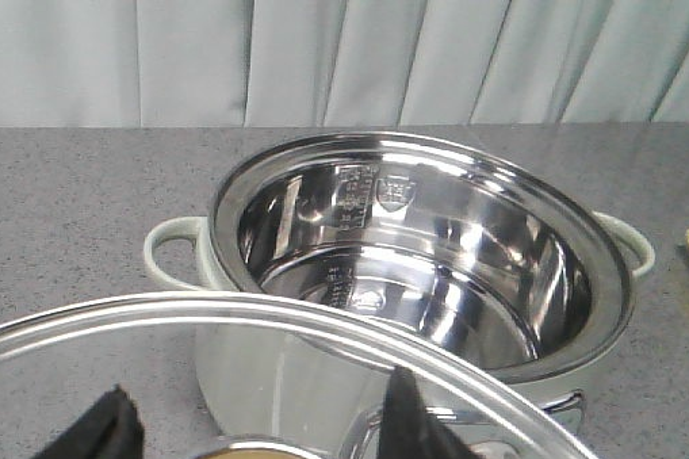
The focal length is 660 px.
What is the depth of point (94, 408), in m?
0.11
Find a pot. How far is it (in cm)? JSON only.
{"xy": [425, 236], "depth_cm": 48.3}
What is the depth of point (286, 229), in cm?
46.2
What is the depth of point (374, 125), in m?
0.80
